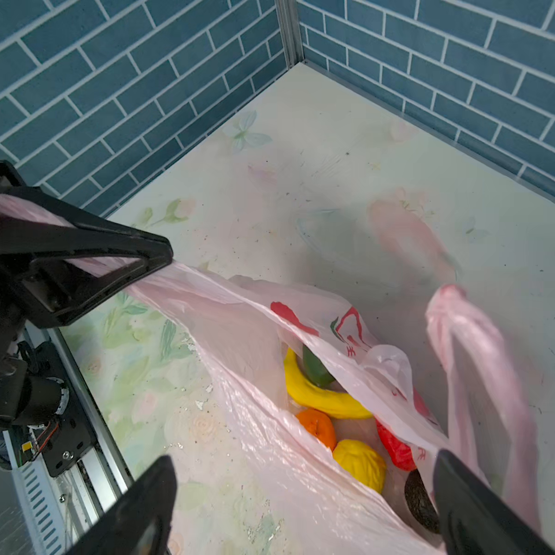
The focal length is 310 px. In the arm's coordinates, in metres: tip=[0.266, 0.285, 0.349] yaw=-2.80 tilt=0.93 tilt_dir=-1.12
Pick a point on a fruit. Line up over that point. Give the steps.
Fruit: at (359, 462)
Spot straight below the gripper: (334, 455)
Gap right in the picture: about 0.029 m
Gap up in the picture: about -0.006 m
Picture right, in the arm's axes = (cos(yaw), sin(yaw)) = (cos(-2.80), sin(-2.80)) = (-0.942, -0.335)
Picture up, in the arm's axes = (-sin(yaw), cos(yaw)) = (0.335, -0.942)
Move = gap right * picture right + gap up * picture up = 0.029 * (-0.942, -0.335) + (-0.006) * (0.335, -0.942) = (-0.029, -0.004) m
Target = tip + move = (0.266, 0.285) + (-0.029, -0.004) = (0.237, 0.281) m
Length of the move = sqrt((-0.029)^2 + (-0.004)^2) = 0.029 m
Already lined up (within 0.02 m)? 0.029 >= 0.02, so no
